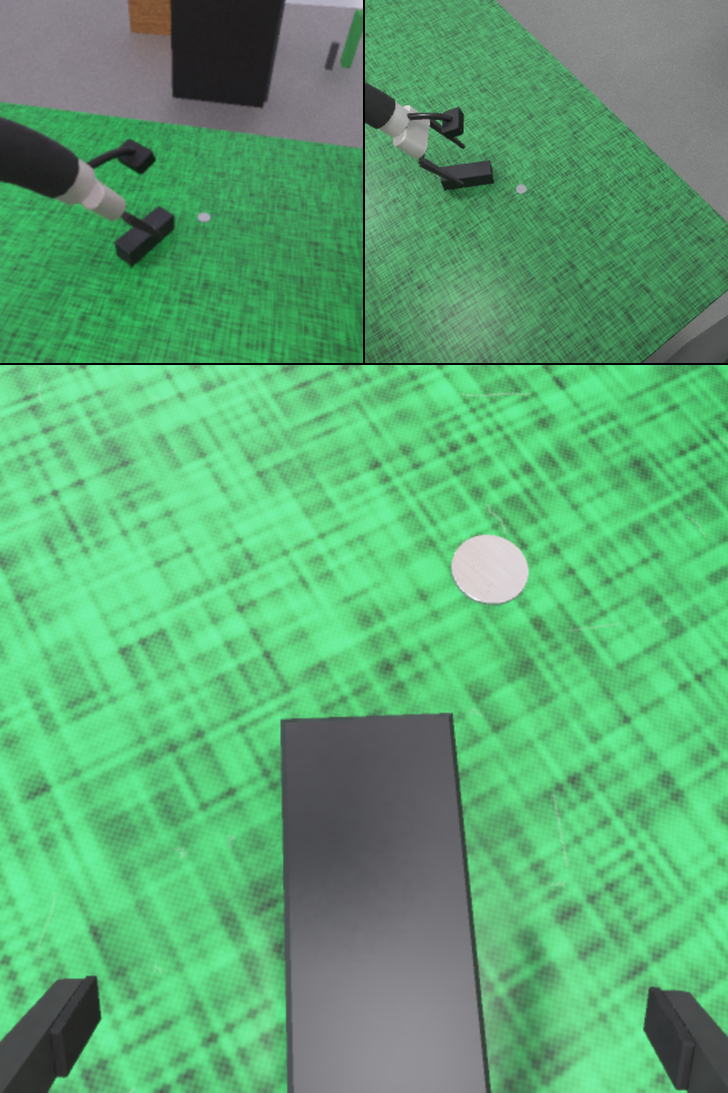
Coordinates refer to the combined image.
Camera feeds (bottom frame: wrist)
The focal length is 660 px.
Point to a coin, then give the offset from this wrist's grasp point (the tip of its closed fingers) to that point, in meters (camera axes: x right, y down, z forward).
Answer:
(489, 570), offset (0.040, -0.103, 0.097)

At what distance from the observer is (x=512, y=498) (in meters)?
0.231

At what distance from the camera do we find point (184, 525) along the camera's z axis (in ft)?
0.726

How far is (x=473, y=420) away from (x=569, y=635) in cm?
8.9

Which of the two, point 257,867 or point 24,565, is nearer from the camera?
point 257,867

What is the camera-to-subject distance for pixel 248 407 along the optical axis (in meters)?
0.237

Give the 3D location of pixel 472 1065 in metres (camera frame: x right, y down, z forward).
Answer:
(0.022, 0.069, 0.135)

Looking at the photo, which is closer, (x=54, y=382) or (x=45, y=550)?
(x=45, y=550)

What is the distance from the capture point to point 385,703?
0.206 meters

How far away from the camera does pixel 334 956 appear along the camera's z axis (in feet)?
0.461

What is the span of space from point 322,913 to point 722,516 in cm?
20.0

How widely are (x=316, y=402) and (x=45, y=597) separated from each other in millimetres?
117

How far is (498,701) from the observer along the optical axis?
20.8 cm

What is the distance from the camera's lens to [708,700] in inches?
8.33

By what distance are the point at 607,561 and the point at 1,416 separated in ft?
0.702

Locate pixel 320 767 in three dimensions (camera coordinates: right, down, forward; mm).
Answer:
(-10, 9, 153)

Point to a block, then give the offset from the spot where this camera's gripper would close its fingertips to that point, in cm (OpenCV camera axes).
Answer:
(377, 908), offset (0.2, -1.1, 2.1)

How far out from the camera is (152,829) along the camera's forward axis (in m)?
0.191
